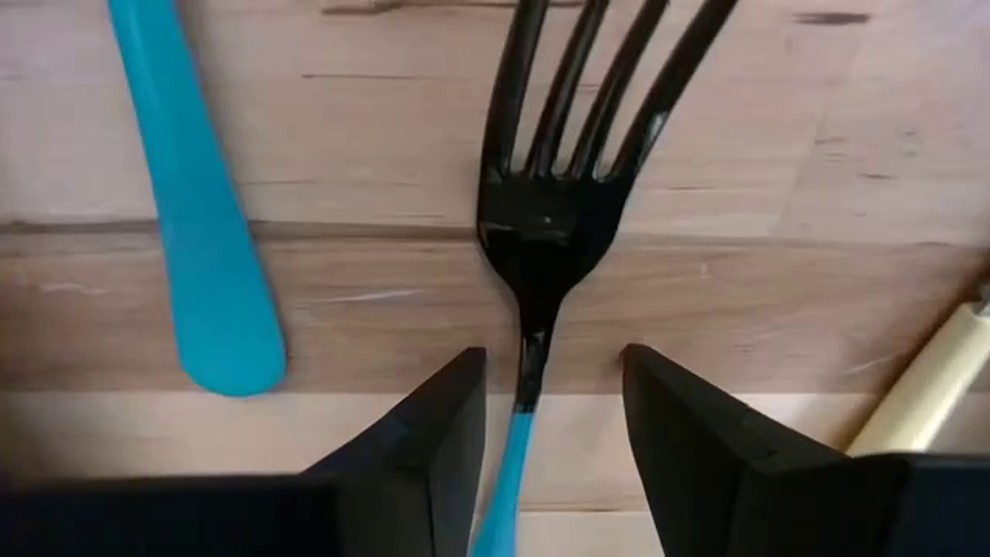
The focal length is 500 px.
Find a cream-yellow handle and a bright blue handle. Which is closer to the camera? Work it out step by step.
Cream-yellow handle: pixel (928, 386), depth ~ 11.8 cm
Bright blue handle: pixel (184, 201), depth ~ 8.0 cm
Depths: 8.0 < 11.8
Answer: bright blue handle
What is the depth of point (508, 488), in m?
0.137
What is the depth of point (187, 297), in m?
0.090
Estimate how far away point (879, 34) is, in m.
0.077
